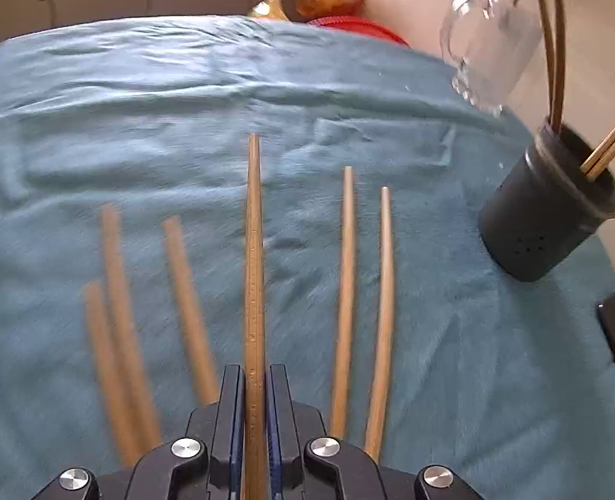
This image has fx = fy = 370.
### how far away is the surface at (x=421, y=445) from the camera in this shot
About 15.5 cm.

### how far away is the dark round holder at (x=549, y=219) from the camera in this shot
About 20.0 cm.

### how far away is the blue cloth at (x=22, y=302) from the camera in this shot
About 14.0 cm.

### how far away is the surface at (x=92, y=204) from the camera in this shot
About 18.4 cm.

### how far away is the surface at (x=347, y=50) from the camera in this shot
About 39.7 cm.

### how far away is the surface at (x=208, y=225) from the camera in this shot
About 19.6 cm.

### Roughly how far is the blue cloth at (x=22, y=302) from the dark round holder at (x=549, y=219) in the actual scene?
About 31.1 cm.

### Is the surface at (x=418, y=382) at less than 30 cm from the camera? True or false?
true

